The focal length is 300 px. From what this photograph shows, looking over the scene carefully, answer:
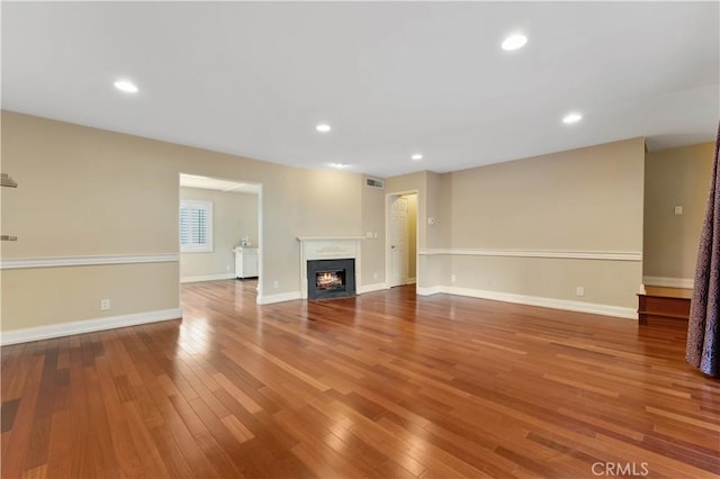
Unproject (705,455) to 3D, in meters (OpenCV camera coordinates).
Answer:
(1.82, 1.14, 1.59)

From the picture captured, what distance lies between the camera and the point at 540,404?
208 centimetres

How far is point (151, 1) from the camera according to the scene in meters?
1.75

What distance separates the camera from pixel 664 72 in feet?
8.25

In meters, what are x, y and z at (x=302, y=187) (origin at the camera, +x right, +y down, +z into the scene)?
(-1.11, -1.00, 5.80)

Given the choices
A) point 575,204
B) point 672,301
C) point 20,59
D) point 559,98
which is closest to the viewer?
point 20,59

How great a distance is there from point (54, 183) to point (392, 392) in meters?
4.37

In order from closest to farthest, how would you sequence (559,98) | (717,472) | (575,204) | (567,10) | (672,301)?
(717,472) → (567,10) → (559,98) → (672,301) → (575,204)

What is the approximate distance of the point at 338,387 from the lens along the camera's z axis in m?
2.33

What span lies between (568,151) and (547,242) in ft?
4.91

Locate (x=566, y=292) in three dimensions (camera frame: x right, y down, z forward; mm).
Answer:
(3320, 860, 4859)

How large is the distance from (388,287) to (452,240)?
180 centimetres

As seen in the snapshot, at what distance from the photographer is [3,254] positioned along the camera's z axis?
3.24 m

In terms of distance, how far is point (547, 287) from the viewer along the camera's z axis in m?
5.07

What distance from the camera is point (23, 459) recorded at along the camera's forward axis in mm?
1553

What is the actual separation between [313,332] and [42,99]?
3.69 meters

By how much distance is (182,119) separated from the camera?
137 inches

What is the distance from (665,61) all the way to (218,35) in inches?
131

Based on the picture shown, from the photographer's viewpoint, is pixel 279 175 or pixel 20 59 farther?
pixel 279 175

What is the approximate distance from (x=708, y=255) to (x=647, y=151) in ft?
10.3

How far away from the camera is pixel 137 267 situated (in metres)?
4.08

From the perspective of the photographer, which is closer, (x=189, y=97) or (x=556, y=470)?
(x=556, y=470)

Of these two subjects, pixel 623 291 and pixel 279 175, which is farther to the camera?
pixel 279 175
